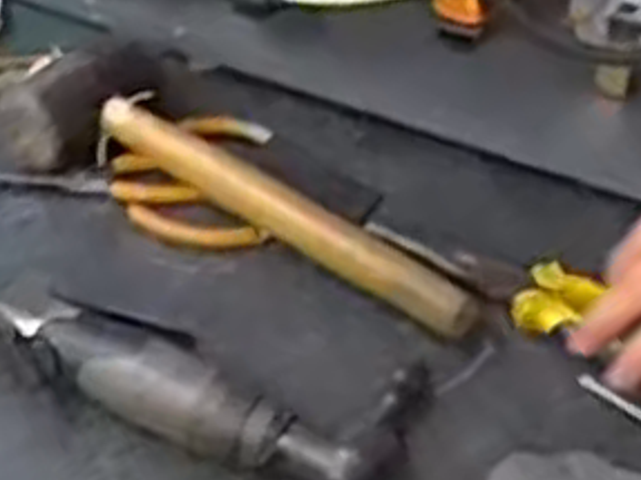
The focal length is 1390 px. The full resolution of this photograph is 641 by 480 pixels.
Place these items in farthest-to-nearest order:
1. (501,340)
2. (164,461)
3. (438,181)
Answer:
1. (438,181)
2. (501,340)
3. (164,461)

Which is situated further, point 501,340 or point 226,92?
point 226,92

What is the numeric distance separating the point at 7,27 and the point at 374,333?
1.154 feet

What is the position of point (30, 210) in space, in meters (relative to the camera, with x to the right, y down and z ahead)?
(-0.161, -0.016, 0.768)

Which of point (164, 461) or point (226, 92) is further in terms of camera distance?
point (226, 92)

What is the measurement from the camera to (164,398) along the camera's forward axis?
64.2 centimetres

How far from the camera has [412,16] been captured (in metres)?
0.893

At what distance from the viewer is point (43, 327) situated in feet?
2.175

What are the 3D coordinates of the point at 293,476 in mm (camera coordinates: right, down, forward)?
(-12, 110, 641)

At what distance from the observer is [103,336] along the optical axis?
65.6 cm

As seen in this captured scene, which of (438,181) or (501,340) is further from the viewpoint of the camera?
(438,181)

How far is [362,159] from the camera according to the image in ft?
2.766

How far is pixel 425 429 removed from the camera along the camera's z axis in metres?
0.671

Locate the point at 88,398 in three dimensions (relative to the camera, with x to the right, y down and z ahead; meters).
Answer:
(-0.111, 0.076, 0.660)

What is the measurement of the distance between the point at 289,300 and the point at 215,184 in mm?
78

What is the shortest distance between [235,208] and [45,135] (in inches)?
4.43

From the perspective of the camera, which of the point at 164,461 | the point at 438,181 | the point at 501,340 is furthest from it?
the point at 438,181

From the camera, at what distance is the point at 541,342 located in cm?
71.5

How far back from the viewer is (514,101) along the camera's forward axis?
0.901m

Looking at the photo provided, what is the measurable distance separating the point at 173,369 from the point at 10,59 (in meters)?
0.304

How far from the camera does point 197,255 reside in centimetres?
75.1

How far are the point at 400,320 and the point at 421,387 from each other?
0.055 meters

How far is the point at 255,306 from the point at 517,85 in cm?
27.3
